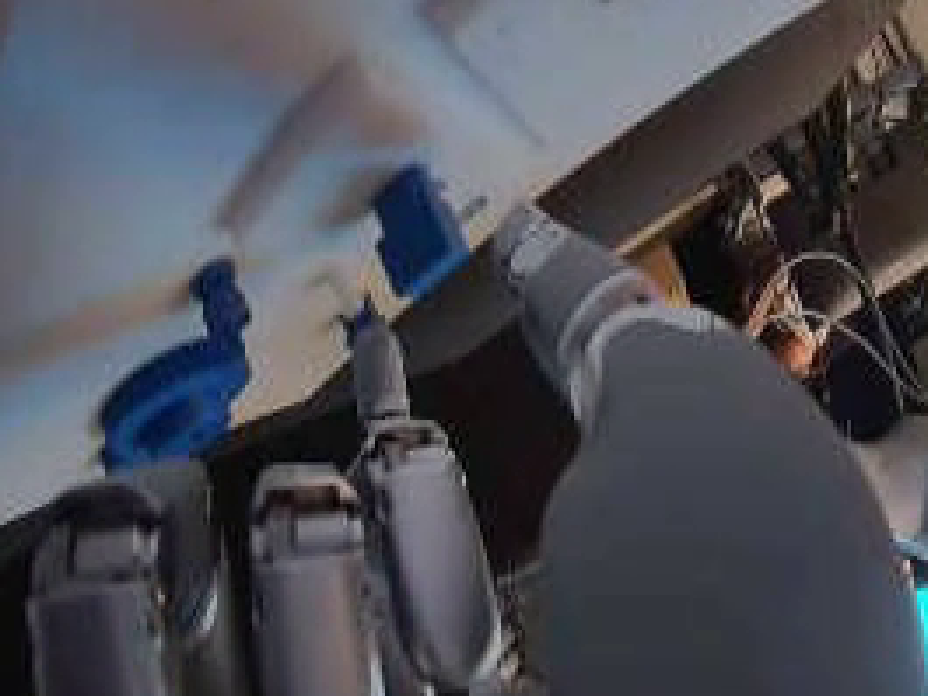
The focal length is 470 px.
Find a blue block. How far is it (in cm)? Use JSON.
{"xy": [414, 225], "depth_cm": 12.5}
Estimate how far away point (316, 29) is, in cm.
7.2
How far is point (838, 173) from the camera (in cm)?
53.2
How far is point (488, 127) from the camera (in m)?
0.136
